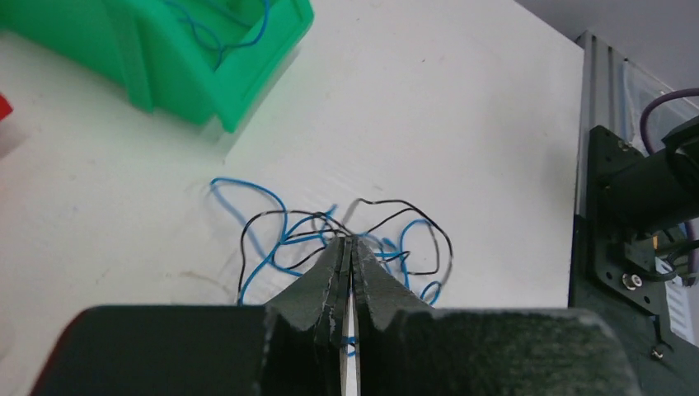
If I'm looking through this camera, how far away is the green bin at pixel (148, 66) (centimeters)? Return JSON. -> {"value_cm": 18.1}
With a tolerance of 4 cm, is the gripper pointed at the green bin at pixel (148, 66)? Return JSON. -> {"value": false}
